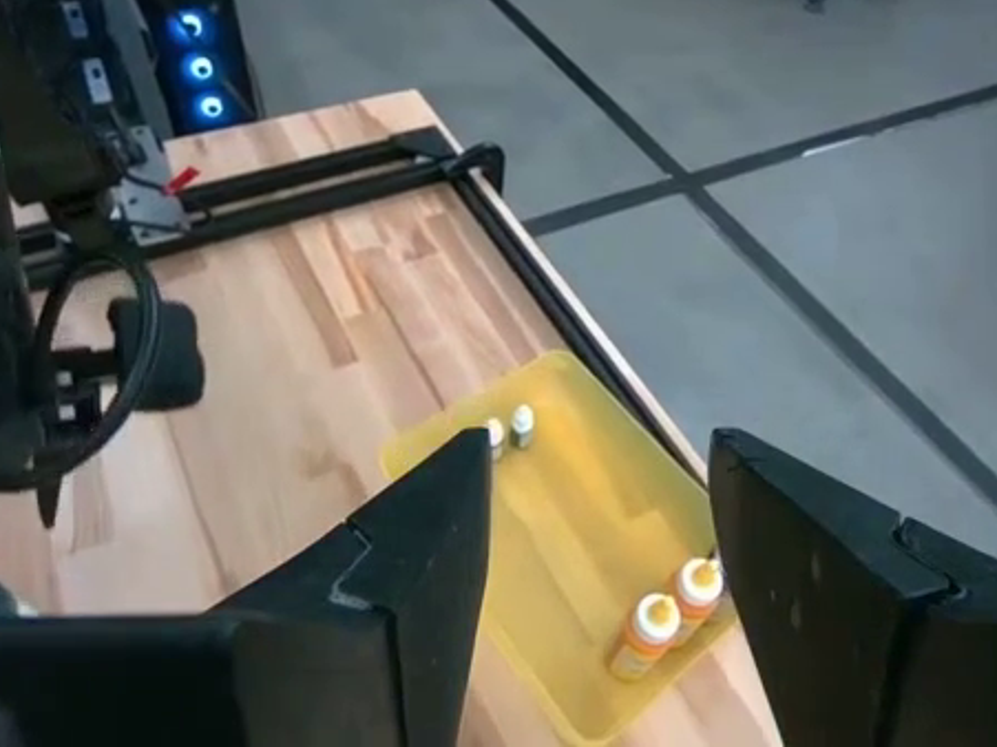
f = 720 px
<question>How far does the hand have to reach forward to get level with the bottle at 655,622?</question>
<answer>Ignoring sideways offset, the bottle at 655,622 is ahead of the fingertips along the gripper's axis by 257 millimeters.</answer>
<question>Is the bottle at 655,622 sitting left or right of the fingertips?</question>
<answer>For alignment with the bottle at 655,622, the direction of travel is right.</answer>
